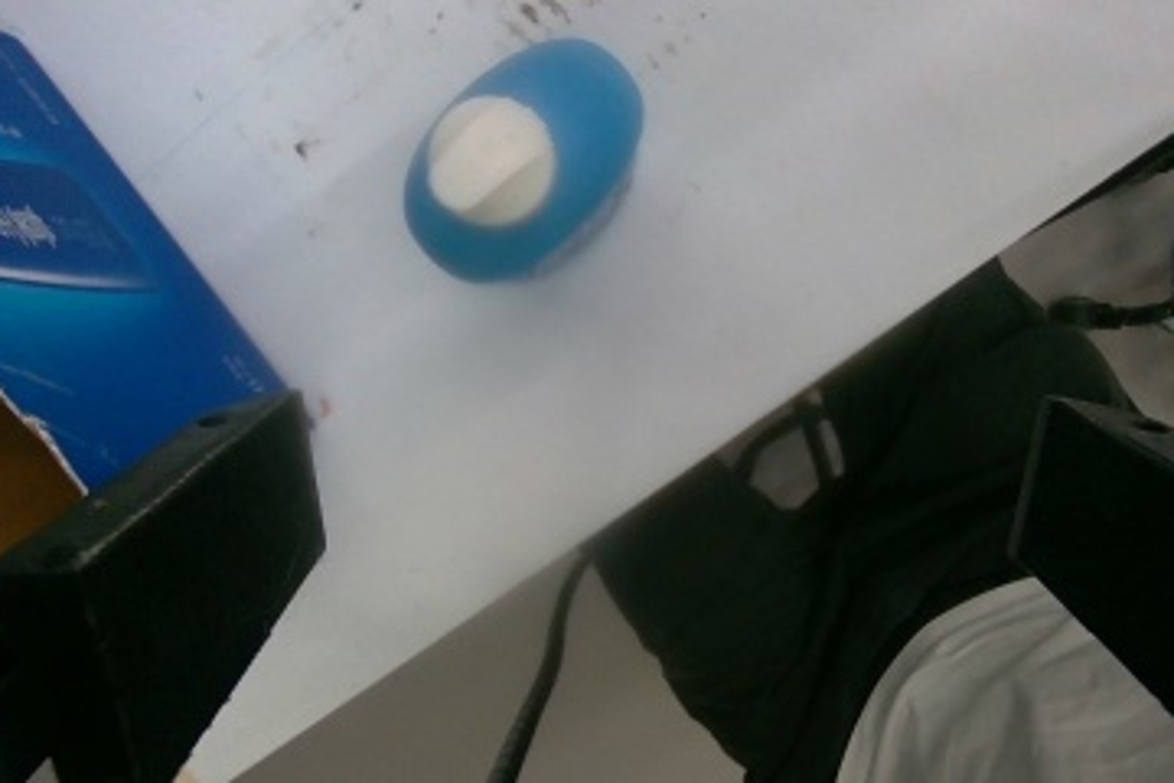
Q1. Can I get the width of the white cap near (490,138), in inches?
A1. 1.3 in.

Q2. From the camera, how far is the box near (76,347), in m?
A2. 0.260 m.

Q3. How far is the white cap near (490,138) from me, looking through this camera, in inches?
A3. 7.0 in.

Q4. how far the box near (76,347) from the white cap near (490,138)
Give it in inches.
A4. 7.5 in.

